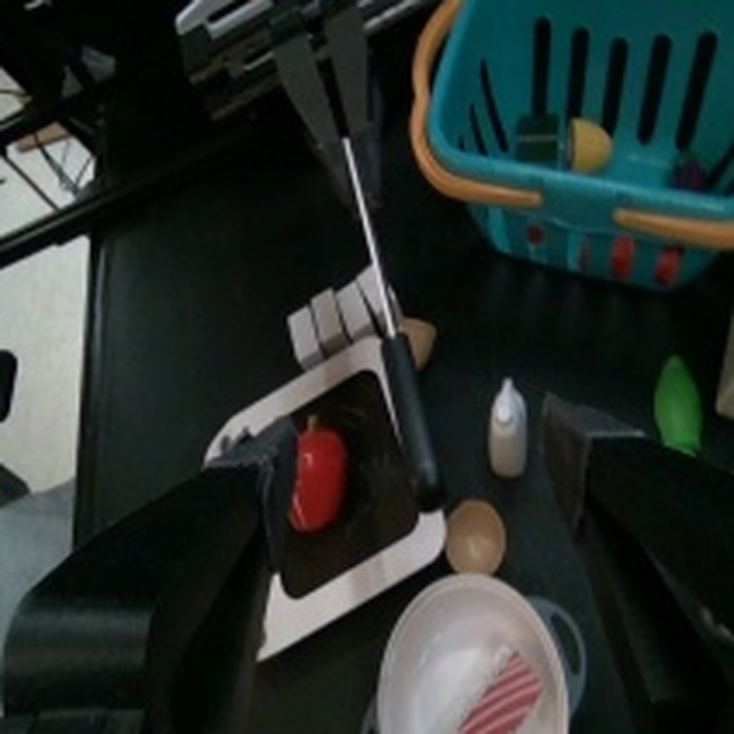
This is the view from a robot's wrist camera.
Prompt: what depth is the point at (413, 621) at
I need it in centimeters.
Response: ~34.4 cm

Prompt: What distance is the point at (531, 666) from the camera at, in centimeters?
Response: ~30.9 cm

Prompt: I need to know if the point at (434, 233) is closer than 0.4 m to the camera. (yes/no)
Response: no

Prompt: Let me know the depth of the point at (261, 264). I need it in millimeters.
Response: ~522 mm

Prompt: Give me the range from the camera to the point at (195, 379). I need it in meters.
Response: ~0.494 m

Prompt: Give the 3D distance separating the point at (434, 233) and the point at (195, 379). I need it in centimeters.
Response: ~23.4 cm

